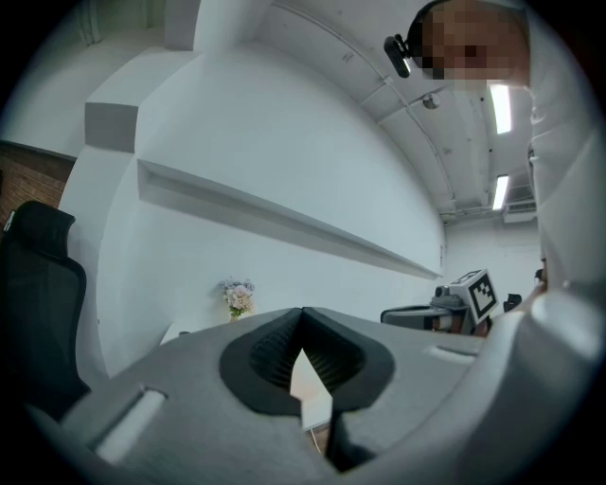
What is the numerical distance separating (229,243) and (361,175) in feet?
3.713

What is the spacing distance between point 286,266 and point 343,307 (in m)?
0.638

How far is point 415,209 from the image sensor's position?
1.778 m

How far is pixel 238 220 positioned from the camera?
761 mm

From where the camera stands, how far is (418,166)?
1.975 meters

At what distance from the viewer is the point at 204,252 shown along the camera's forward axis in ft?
2.176

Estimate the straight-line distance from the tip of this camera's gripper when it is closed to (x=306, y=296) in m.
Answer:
0.903

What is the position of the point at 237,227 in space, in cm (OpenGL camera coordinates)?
(-36.6, 7.2, -75.8)

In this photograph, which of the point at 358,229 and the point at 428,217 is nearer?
the point at 358,229

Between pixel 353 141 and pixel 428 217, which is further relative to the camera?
pixel 428 217

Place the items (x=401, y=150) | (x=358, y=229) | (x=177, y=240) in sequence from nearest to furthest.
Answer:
(x=177, y=240), (x=358, y=229), (x=401, y=150)

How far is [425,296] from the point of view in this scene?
235.1 cm

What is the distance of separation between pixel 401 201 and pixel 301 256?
4.860ft

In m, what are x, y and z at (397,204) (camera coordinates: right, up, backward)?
(1.080, 0.419, -1.438)

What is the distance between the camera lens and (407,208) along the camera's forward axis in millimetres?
1602

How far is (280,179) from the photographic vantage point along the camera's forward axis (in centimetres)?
73.1

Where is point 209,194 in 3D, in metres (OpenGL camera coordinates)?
(-0.511, 0.254, -0.688)

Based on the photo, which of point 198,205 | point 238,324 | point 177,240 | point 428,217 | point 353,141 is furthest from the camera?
point 428,217

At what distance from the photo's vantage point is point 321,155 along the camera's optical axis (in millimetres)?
895

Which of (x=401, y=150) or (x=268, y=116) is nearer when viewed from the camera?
(x=268, y=116)

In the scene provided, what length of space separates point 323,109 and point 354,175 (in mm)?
654

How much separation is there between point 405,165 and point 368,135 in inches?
39.75

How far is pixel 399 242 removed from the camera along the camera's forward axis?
4.510 feet

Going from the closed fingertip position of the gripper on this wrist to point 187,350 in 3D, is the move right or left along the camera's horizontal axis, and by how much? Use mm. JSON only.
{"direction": "left", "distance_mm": 62}

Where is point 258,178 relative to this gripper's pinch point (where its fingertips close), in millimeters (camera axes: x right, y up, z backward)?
(-232, 366, -558)

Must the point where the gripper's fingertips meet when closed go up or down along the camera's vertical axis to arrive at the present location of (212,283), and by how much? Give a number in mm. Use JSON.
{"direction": "down", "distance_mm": 176}

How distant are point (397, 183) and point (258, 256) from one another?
177.8 centimetres
